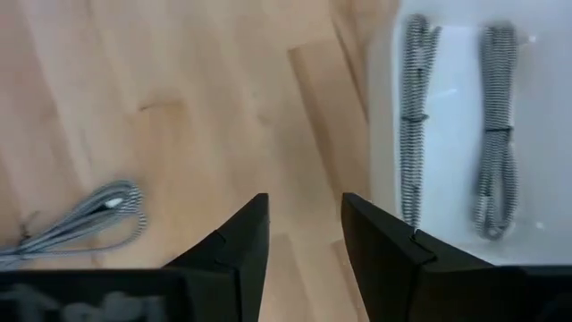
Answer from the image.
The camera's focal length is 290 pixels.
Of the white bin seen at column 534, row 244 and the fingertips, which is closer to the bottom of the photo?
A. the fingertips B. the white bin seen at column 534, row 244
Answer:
B. the white bin seen at column 534, row 244
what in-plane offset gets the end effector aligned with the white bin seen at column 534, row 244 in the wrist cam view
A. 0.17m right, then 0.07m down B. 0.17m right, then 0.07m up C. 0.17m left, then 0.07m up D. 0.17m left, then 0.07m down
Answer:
A. 0.17m right, then 0.07m down
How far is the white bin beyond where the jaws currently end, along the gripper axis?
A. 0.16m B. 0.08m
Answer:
B. 0.08m
